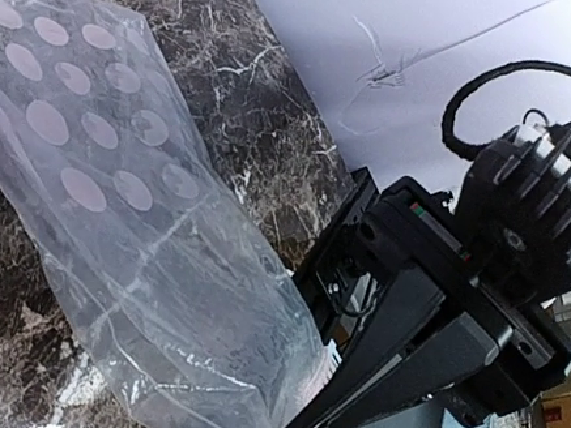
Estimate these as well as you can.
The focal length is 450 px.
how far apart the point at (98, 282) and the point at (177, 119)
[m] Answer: 0.176 metres.
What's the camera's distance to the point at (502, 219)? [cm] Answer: 9.6 centimetres.
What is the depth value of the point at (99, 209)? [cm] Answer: 27.2 centimetres.
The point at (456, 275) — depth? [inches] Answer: 5.9 inches.
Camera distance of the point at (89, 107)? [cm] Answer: 29.9 centimetres.
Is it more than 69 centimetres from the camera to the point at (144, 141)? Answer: No.
